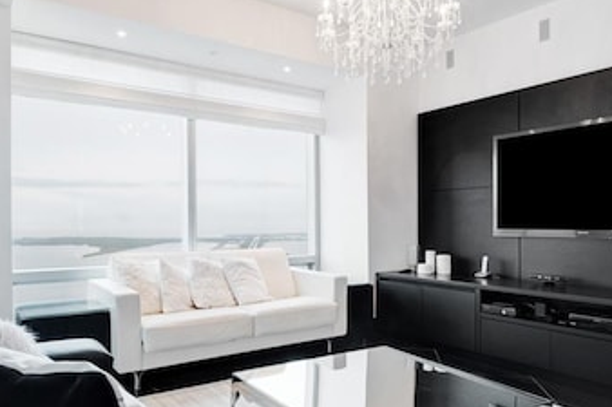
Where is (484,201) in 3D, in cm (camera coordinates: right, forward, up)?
(157, 457, 3)

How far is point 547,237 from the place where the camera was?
4.09 metres

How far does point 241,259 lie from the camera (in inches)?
177

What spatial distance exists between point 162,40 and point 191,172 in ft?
4.19

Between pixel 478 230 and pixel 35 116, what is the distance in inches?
152

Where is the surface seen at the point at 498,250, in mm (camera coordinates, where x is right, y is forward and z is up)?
(1648, 4453, -392)

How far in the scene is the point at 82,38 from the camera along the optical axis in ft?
13.2

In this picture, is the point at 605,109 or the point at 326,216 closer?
the point at 605,109

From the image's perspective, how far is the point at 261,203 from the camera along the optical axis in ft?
17.3

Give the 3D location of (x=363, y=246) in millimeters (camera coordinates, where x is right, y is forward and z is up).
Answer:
(543, 4974, -405)

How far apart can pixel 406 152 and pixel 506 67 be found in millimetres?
1216

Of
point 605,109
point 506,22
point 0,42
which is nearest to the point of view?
point 0,42

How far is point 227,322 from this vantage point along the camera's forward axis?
377 centimetres

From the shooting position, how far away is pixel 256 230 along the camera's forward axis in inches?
206

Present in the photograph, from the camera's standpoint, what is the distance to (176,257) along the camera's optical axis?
4.38 meters

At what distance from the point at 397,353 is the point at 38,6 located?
333cm

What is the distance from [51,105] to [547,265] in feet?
13.7

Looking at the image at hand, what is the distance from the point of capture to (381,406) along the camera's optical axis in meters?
2.54

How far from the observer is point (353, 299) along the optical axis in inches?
187

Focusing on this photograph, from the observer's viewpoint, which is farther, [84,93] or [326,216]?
[326,216]

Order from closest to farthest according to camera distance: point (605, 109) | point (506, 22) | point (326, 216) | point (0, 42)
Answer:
point (0, 42), point (605, 109), point (506, 22), point (326, 216)

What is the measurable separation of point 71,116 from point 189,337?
2081mm

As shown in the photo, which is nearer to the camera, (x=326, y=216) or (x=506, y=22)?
(x=506, y=22)
